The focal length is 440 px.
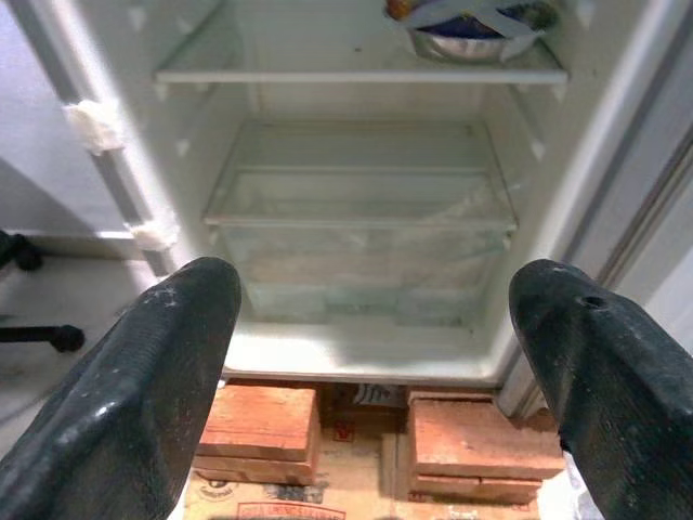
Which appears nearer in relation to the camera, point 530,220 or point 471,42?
point 471,42

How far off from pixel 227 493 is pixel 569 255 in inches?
26.22

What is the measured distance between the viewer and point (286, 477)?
0.720 meters

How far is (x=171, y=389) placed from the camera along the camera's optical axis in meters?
0.065

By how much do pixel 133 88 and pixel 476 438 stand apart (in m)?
0.597

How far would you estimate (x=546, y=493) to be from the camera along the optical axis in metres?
0.734

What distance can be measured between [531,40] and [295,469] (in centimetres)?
65.6

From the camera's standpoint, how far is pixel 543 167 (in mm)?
443

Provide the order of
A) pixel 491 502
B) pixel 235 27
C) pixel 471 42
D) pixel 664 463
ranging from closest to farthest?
pixel 664 463, pixel 471 42, pixel 235 27, pixel 491 502

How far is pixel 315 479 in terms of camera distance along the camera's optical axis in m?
0.756

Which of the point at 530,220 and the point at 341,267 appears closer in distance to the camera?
the point at 530,220

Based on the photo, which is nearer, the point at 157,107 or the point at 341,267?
the point at 157,107

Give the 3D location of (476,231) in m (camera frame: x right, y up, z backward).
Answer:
(0.154, 0.036, -0.528)

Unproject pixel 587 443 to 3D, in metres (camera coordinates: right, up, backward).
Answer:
(0.040, -0.031, -0.074)

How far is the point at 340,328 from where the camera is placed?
680mm

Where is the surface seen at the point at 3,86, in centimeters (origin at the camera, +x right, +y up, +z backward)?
(-60.9, 30.8, -76.6)

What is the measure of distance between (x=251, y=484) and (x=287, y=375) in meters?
0.252

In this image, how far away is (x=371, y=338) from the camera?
66.8cm

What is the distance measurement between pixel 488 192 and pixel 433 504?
1.700ft

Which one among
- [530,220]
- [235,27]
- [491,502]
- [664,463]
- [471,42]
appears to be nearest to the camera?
[664,463]

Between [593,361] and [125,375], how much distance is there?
0.070 meters

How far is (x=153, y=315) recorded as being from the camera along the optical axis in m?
0.068

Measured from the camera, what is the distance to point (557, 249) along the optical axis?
0.428m
